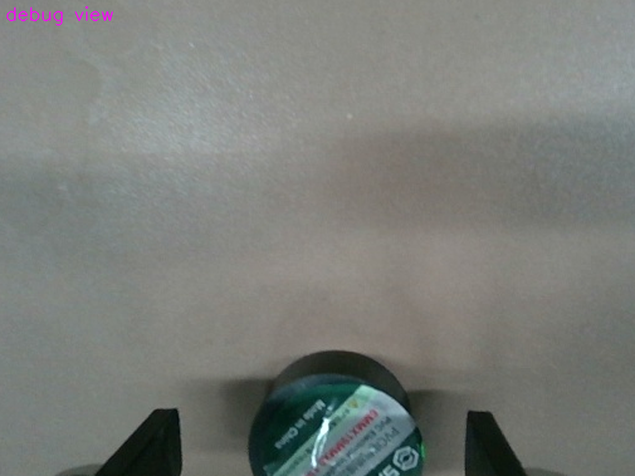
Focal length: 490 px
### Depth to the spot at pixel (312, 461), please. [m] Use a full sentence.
The spot at pixel (312, 461) lies at roughly 0.14 meters from the camera.

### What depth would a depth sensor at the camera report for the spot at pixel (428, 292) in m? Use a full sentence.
The z-distance from the camera to the spot at pixel (428, 292) is 0.15 meters.

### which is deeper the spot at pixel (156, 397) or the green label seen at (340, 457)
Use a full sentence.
Comparing the spot at pixel (156, 397) with the green label seen at (340, 457), the object at greater depth is the spot at pixel (156, 397).

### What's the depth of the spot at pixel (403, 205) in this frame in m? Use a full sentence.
In this image, the depth of the spot at pixel (403, 205) is roughly 0.14 meters.

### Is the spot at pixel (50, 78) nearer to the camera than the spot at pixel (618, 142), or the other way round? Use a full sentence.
When the spot at pixel (618, 142) and the spot at pixel (50, 78) are compared by distance to the camera, the closer is the spot at pixel (618, 142).

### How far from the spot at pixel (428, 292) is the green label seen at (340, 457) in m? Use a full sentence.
The estimated distance from the spot at pixel (428, 292) to the green label seen at (340, 457) is 0.06 meters.

